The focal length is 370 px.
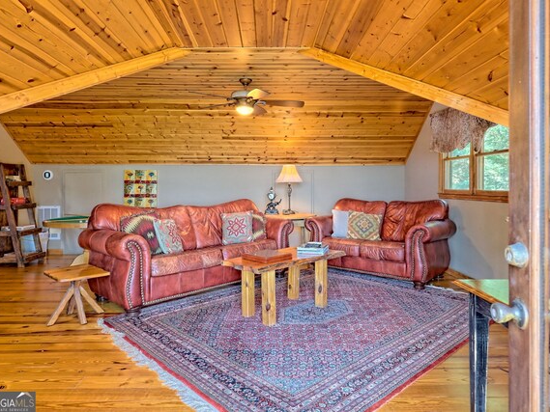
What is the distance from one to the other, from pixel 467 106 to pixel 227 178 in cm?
421

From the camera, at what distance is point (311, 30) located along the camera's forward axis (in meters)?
3.03

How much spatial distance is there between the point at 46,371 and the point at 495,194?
13.6 ft

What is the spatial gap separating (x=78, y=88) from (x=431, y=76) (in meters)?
2.82

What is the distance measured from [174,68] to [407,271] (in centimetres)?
344

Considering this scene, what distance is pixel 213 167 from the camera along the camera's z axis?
6338mm

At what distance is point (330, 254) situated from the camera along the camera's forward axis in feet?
11.8

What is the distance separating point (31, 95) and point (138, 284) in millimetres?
1736

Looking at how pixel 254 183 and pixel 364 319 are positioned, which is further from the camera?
pixel 254 183

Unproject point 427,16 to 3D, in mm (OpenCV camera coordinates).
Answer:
(896, -1111, 2170)

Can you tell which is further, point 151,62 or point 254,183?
point 254,183

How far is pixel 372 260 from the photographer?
14.7 feet

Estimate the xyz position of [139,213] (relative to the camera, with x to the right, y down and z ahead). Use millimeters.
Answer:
(-1421, 81, 3959)

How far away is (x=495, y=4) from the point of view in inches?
71.3

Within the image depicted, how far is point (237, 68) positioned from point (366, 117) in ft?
6.85

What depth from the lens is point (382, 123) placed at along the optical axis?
540cm

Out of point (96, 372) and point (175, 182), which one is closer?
point (96, 372)

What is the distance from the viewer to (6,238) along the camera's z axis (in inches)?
224

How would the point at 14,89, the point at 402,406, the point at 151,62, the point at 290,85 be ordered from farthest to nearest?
the point at 290,85, the point at 151,62, the point at 14,89, the point at 402,406

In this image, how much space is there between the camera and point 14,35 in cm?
223

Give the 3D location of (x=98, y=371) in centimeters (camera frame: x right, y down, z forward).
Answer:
(-109, 102, 233)

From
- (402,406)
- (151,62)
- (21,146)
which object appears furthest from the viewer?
(21,146)

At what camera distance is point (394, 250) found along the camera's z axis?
4.26 m
